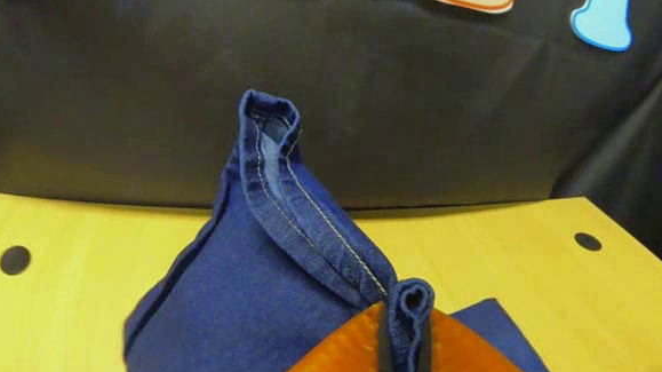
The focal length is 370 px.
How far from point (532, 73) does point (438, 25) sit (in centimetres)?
17.2

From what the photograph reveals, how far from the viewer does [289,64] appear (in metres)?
0.35

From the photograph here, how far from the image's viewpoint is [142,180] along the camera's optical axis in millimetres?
405

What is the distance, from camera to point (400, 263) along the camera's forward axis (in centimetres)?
43.6

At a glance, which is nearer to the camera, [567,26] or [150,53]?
[150,53]

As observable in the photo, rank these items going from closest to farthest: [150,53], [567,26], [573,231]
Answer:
[150,53] < [567,26] < [573,231]

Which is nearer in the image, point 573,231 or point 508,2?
point 508,2

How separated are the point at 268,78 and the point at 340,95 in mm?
83

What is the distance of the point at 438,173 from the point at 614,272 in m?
0.33

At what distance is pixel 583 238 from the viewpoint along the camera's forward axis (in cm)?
49.2

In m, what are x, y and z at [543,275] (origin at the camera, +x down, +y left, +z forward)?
(0.144, -0.279, 0.420)

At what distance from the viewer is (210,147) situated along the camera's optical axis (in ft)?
1.30

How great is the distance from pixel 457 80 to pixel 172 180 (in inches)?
14.65

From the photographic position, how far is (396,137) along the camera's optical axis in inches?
17.46

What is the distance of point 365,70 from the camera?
0.38m

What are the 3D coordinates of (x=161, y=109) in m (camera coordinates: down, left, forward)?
(-0.086, 0.184, 0.354)

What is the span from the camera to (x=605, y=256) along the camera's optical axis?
451mm

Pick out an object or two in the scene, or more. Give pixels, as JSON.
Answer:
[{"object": "blue jeans", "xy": [232, 315]}, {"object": "yellow wooden table", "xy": [49, 315]}]
